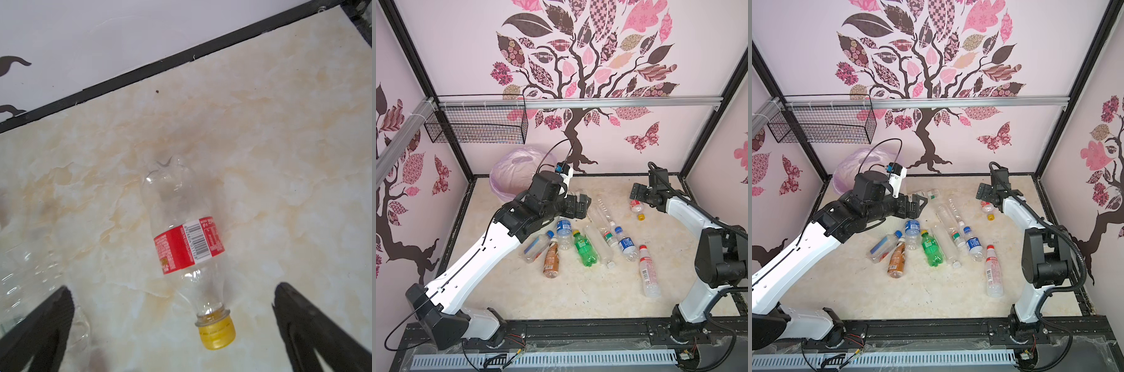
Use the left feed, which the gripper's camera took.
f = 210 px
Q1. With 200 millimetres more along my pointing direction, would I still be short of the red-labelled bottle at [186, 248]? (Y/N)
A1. N.

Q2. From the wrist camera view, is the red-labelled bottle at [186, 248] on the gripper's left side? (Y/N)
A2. N.

